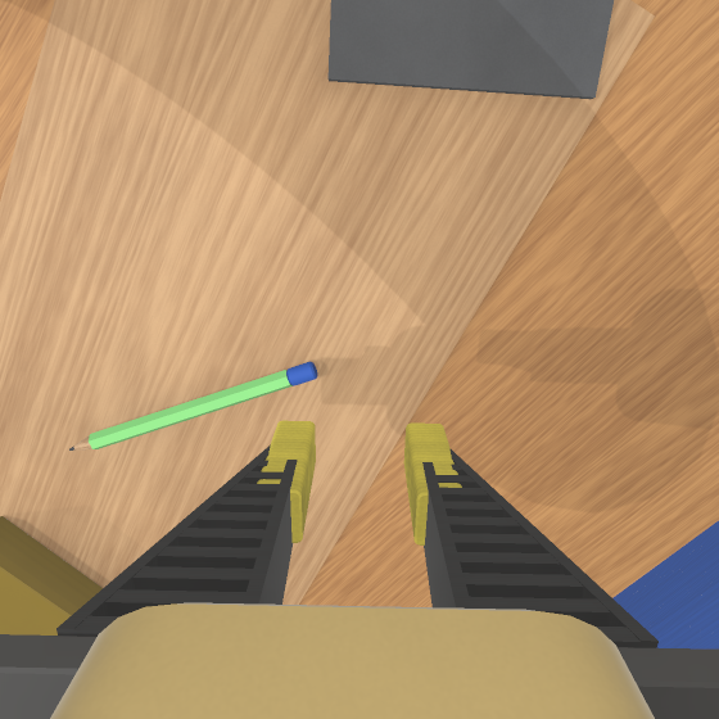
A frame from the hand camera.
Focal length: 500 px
(1) Which lies at the greater depth: the spot at pixel x=650, y=579 or the pencil near x=199, y=407?
Solution: The spot at pixel x=650, y=579 is further away.
(2) Report the point-to-point distance between the pencil near x=199, y=407 and the block near x=36, y=586. A rough figure will do.
Solution: Straight line: 13 cm.
(3) Distance of the block near x=36, y=586 from the lens? A rough figure will do.
Solution: Roughly 26 cm from the viewpoint.
(4) I want to know how far the spot at pixel x=638, y=384 is from the camera. A rough figure will do.
Solution: Its depth is about 25 cm.
(5) I'd like the distance from the camera to the spot at pixel x=172, y=86. A rough figure will do.
Solution: That's 21 cm.
(6) depth of the spot at pixel x=401, y=176
A rough figure will do.
Solution: Roughly 22 cm from the viewpoint.
(7) What's the distance from my viewpoint to the spot at pixel x=182, y=334? A rough figure will do.
Solution: Depth: 24 cm.
